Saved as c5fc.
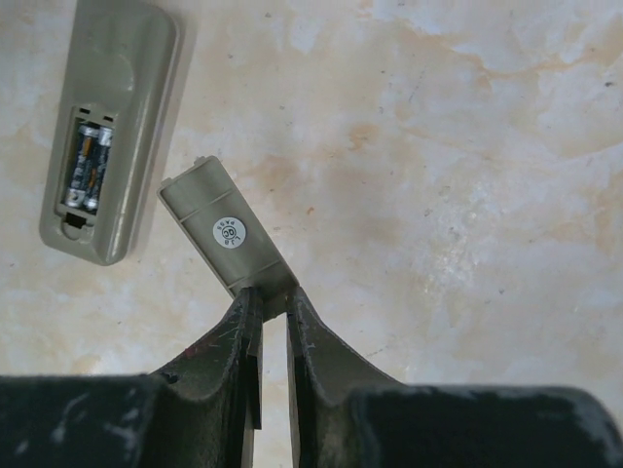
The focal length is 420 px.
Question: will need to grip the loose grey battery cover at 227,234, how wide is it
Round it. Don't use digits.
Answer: Two centimetres

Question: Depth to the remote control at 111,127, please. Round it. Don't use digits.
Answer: Twenty centimetres

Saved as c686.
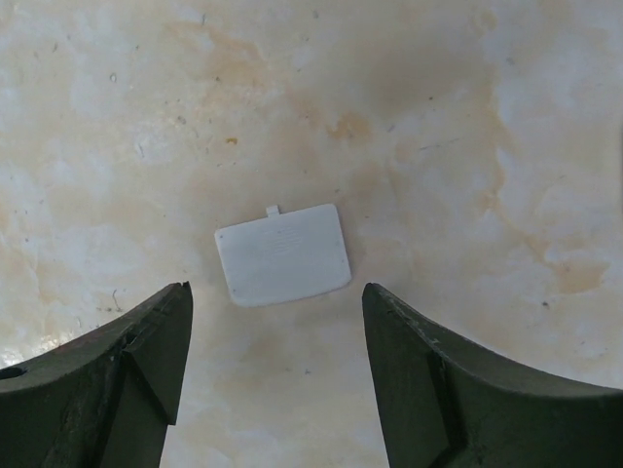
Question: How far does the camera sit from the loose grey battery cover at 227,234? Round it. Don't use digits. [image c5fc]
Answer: Fourteen centimetres

